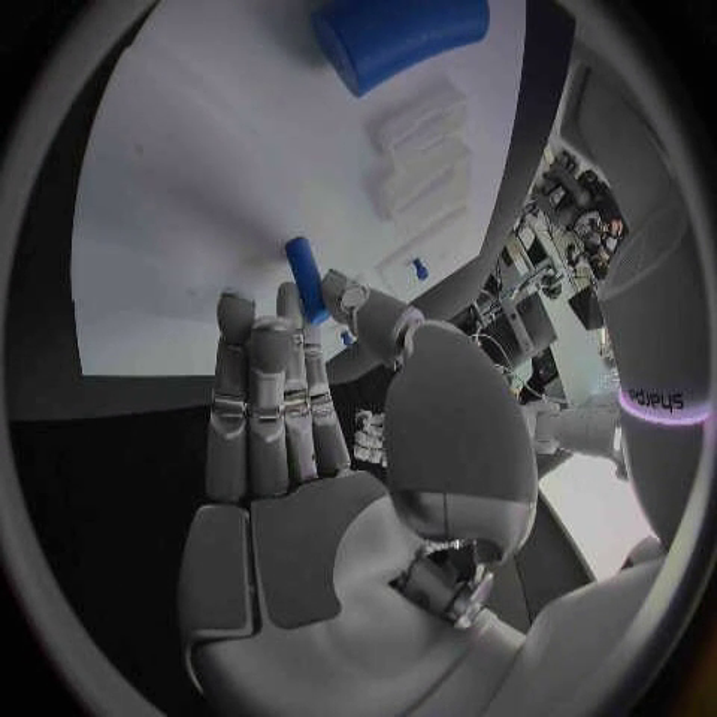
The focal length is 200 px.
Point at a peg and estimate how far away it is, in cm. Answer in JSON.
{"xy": [306, 278], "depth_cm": 11.1}
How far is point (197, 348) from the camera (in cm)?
16.4
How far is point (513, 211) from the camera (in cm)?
20.9
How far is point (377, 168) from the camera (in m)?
0.105
